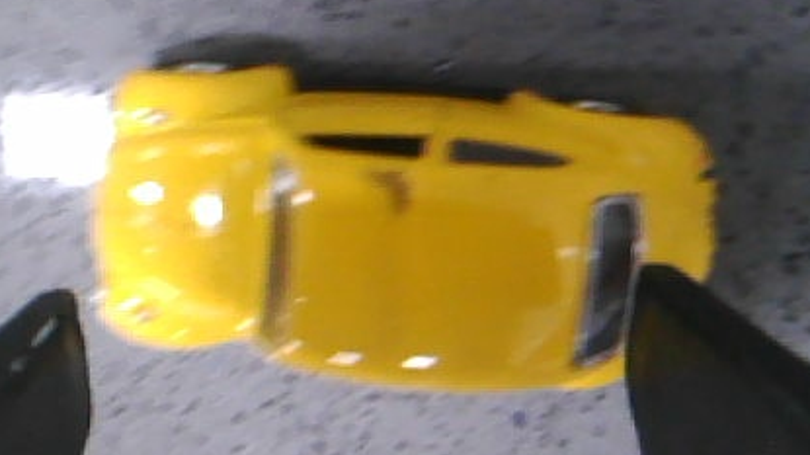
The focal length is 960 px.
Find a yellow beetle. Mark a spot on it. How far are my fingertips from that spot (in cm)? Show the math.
Where the fingertips would meet: pixel (374, 352), depth ≈ 11.7 cm
Yellow beetle: pixel (387, 239), depth ≈ 14.1 cm
Forward = object depth − fingertip depth = 14.1 − 11.7 = 2.4 cm
Right of the fingertips ≈ 0.3 cm
Down from the fingertips ≈ -1.0 cm
Distance = √(forward² + right² + down²) = √(2.4² + 0.3² + (-1.0)²) = 2.6 cm
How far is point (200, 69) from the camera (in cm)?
17.2
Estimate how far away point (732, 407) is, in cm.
8.8
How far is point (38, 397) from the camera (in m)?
0.10
